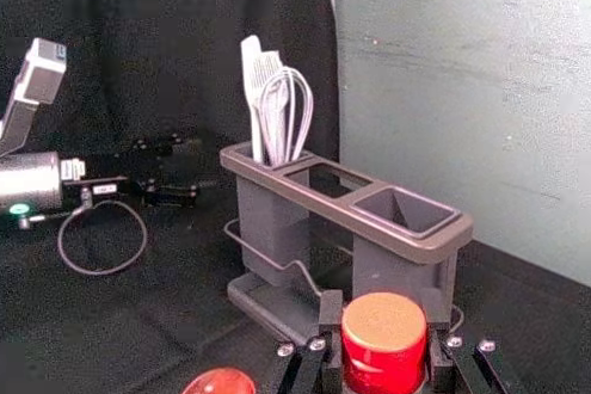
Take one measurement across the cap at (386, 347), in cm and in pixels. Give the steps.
Real size ~ 2.4 cm
Endpoints: (343, 347), (426, 347)
Size in pixels = 426 - 343 = 83 px
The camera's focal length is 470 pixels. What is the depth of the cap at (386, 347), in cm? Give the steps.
Distance from the camera = focal length * real size / size in pixels = 470 * 2.4 / 83 = 13.6 cm
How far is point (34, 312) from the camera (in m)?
0.463
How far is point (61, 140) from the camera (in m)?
0.849
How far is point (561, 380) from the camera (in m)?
0.395
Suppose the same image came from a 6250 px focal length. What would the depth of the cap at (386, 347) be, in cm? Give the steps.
Distance from the camera = focal length * real size / size in pixels = 6250 * 2.4 / 83 = 180.7 cm
